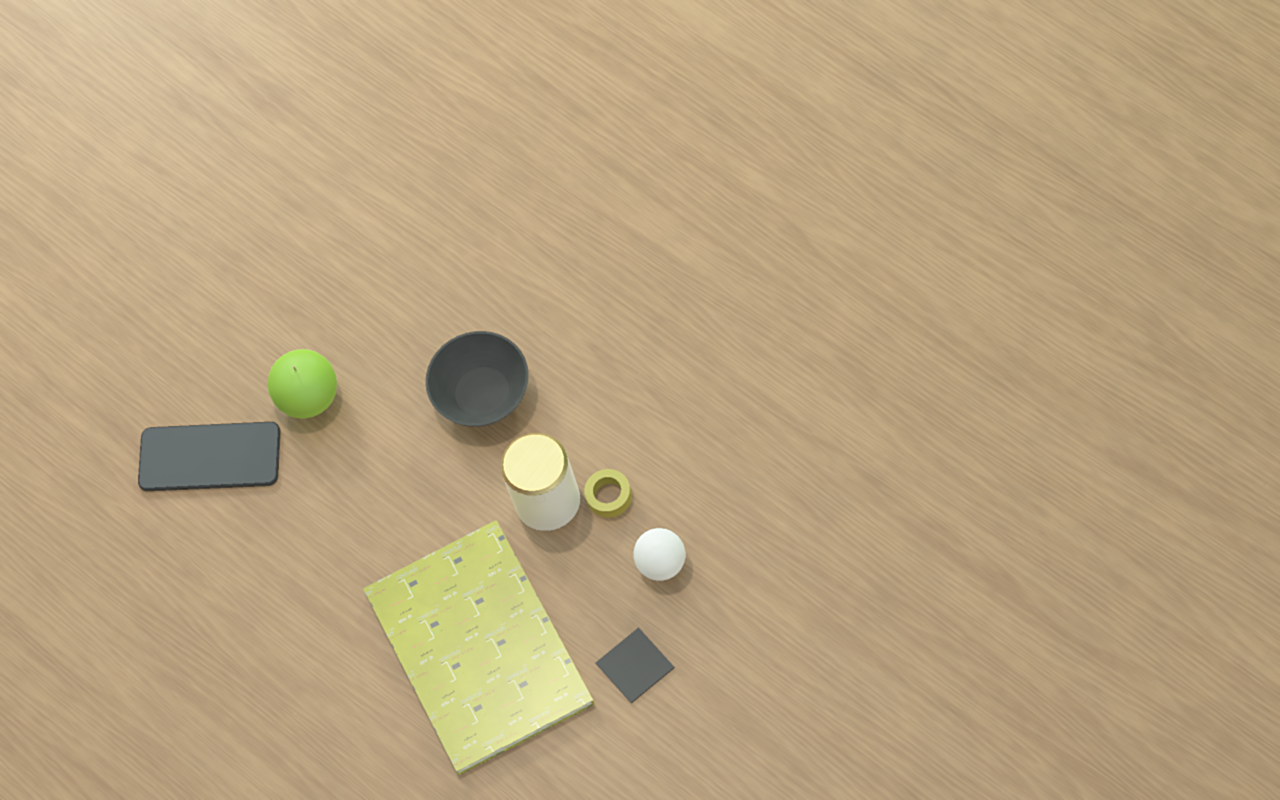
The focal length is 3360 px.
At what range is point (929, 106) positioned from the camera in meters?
3.898

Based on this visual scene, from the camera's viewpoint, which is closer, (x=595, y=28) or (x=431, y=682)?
(x=431, y=682)

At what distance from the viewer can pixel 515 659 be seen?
143.99 inches

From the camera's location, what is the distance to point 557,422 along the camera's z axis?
12.419ft

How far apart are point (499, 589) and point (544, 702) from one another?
143 mm

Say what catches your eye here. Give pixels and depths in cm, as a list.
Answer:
- ball [659, 554]: 364.5 cm
- bowl [477, 378]: 381.5 cm

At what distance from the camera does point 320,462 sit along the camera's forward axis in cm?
379.9

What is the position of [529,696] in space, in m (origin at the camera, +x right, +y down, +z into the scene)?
(-0.120, 0.321, 3.638)

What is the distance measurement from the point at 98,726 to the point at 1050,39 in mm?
1346

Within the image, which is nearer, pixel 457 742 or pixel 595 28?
pixel 457 742

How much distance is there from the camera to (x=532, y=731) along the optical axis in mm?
3621

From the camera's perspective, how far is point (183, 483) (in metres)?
3.799

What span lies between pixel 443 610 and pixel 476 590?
42 millimetres

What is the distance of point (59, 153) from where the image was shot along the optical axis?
4009 millimetres

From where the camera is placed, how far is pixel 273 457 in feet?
12.465

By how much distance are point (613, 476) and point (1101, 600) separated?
0.554m

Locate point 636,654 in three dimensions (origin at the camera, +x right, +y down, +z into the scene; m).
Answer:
(-0.004, 0.277, 3.655)
